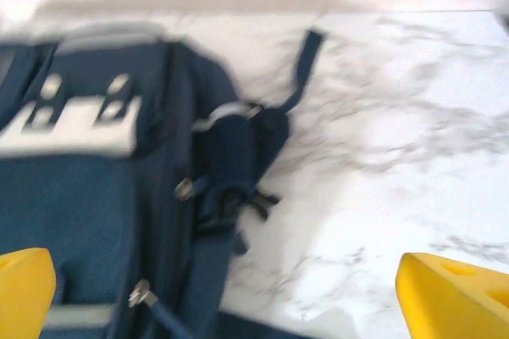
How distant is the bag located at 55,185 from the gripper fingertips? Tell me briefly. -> About 18.4 cm straight-line.
